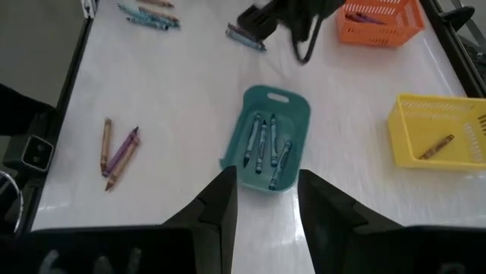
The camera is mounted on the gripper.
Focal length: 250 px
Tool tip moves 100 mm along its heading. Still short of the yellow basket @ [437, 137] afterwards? yes
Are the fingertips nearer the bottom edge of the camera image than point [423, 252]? no
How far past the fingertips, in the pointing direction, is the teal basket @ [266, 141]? 28.0 cm
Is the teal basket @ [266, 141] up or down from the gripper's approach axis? down
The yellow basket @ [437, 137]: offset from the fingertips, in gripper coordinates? right by 31.7 cm; down by 8.9 cm; forward by 29.8 cm
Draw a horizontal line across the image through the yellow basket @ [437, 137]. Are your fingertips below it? yes
